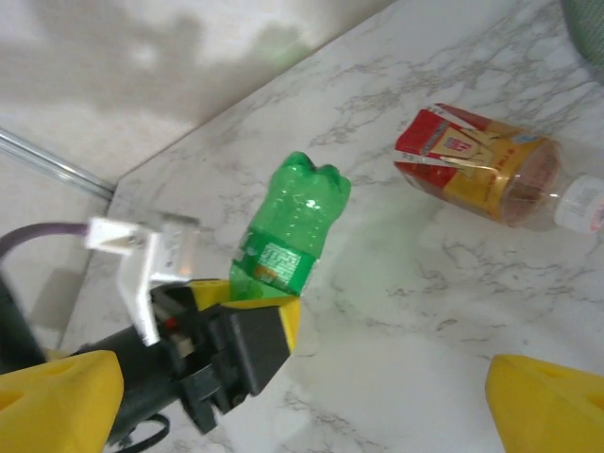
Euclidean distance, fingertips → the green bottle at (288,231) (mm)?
Estimated at 166 millimeters.
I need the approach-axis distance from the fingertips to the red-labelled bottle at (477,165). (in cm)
15.3 centimeters or so.
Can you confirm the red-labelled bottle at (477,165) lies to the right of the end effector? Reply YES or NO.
YES
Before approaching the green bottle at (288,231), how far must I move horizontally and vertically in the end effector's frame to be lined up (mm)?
Shift 12 millimeters to the left and 36 millimeters down.
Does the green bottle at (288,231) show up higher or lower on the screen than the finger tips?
In the frame, the green bottle at (288,231) appears higher than the finger tips.
